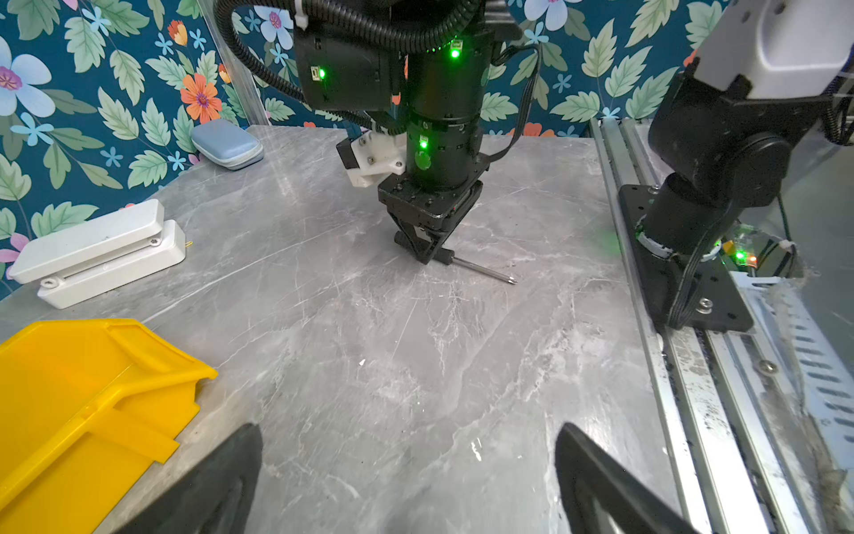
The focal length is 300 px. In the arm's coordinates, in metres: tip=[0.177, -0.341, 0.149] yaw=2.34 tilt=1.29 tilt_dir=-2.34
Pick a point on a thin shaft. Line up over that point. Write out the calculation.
Thin shaft: pixel (458, 260)
Spot straight below the gripper: (436, 526)
Gap right in the picture ≈ 0.042 m
Gap up in the picture ≈ 0.224 m
Picture right, in the arm's axes = (cos(yaw), sin(yaw)) = (cos(2.34), sin(2.34)) = (-0.696, 0.718)
Picture up, in the arm's axes = (-sin(yaw), cos(yaw)) = (-0.718, -0.696)
Move = gap right × picture right + gap up × picture up = 0.042 × (-0.696, 0.718) + 0.224 × (-0.718, -0.696) = (-0.190, -0.126) m
Target = tip + move = (0.177, -0.341) + (-0.190, -0.126) = (-0.013, -0.467) m
Length of the move = √((-0.190)² + (-0.126)²) = 0.228 m
Lined up before moving (within 0.02 m)? 0.228 ≥ 0.02, so no
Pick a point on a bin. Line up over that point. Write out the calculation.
Bin: pixel (99, 405)
Spot straight below the gripper: (436, 526)
Gap right in the picture ≈ -0.202 m
Gap up in the picture ≈ 0.051 m
Picture right, in the arm's axes = (cos(yaw), sin(yaw)) = (cos(2.34), sin(2.34)) = (-0.696, 0.718)
Picture up, in the arm's axes = (-sin(yaw), cos(yaw)) = (-0.718, -0.696)
Move = gap right × picture right + gap up × picture up = -0.202 × (-0.696, 0.718) + 0.051 × (-0.718, -0.696) = (0.104, -0.181) m
Target = tip + move = (0.177, -0.341) + (0.104, -0.181) = (0.281, -0.522) m
Length of the move = √(0.104² + (-0.181)²) = 0.209 m
Lined up before moving (within 0.02 m)? 0.209 ≥ 0.02, so no
